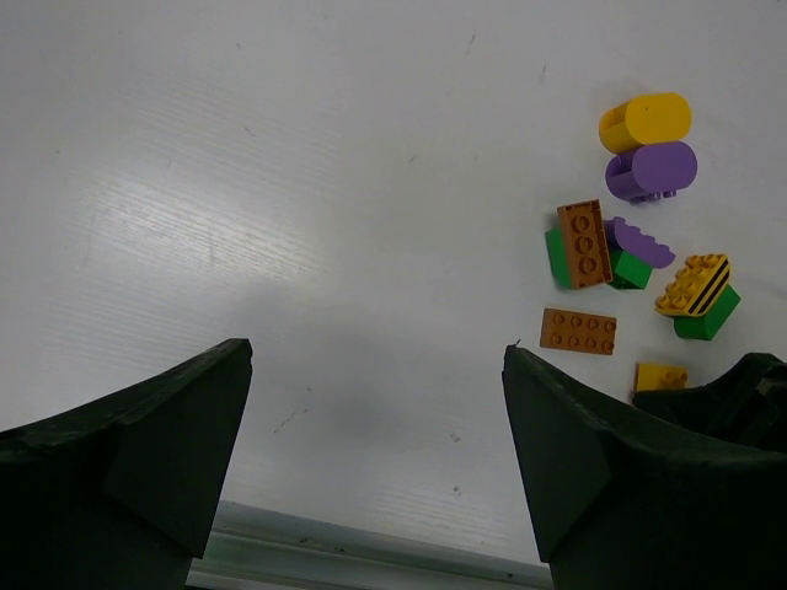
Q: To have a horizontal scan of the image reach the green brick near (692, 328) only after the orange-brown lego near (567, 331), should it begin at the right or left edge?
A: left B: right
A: A
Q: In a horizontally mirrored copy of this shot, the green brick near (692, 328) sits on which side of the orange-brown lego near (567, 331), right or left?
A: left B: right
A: A
